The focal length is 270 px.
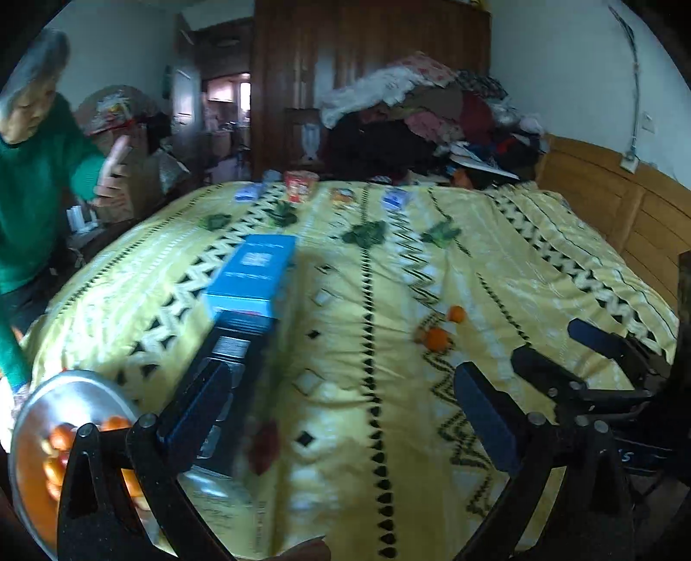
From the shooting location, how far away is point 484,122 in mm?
1216

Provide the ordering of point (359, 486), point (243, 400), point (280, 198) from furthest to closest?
point (280, 198), point (359, 486), point (243, 400)

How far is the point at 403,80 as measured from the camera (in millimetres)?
1210

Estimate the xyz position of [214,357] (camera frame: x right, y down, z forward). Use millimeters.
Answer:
(-126, 68, 227)

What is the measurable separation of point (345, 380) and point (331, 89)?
2.03 meters

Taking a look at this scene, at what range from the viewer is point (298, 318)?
0.46 meters

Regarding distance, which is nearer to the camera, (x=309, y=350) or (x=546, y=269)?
(x=309, y=350)

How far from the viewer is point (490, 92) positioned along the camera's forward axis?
1284 millimetres

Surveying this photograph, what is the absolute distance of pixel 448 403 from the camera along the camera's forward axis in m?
0.34

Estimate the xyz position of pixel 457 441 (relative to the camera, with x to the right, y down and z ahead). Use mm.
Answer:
(149, 205, 286)

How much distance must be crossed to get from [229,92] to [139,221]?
88.97 inches

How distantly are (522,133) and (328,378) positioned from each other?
1.66m

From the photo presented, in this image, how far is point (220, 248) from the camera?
659 millimetres

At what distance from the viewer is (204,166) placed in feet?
7.71

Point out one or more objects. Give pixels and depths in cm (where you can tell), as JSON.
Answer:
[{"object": "yellow patterned bedspread", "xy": [540, 258], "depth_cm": 69.5}, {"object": "dark box", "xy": [233, 341], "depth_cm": 25.0}, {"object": "blue box", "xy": [255, 276], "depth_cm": 31.7}, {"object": "metal bowl", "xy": [78, 389]}]

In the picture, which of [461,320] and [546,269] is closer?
[461,320]

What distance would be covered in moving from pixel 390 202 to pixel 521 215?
1.864 ft

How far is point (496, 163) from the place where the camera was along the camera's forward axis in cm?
126.6
